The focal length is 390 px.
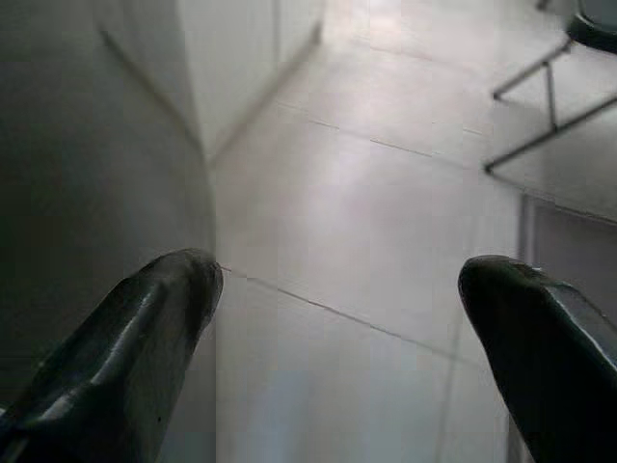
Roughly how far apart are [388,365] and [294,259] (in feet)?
1.014

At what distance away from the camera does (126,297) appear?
0.069 meters

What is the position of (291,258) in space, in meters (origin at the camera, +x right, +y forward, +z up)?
(-0.041, 0.920, -0.076)

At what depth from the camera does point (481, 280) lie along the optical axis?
0.301 feet

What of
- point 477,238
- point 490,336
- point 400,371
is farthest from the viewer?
point 477,238

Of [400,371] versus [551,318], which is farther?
[400,371]

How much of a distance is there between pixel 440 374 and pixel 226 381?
44.0 cm

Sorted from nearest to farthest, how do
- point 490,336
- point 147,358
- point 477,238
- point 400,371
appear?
point 147,358 → point 490,336 → point 400,371 → point 477,238

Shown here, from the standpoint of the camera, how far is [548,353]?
6.9 cm

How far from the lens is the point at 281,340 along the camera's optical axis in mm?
817

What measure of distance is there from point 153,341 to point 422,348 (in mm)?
857

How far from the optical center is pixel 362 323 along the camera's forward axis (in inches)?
33.74

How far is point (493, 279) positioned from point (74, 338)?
3.23 inches

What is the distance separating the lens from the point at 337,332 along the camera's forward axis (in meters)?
0.842

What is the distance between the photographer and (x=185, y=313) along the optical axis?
0.083 metres

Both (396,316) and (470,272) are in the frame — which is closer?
(470,272)

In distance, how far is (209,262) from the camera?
10.0cm

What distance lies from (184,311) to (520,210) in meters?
1.190

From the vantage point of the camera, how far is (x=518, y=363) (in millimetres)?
78

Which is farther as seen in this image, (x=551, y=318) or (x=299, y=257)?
(x=299, y=257)

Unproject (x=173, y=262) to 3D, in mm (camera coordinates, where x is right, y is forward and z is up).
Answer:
(-29, 84, -8)

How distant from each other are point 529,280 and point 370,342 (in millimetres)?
801

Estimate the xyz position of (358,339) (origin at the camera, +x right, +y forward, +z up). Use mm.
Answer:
(106, 839, -241)
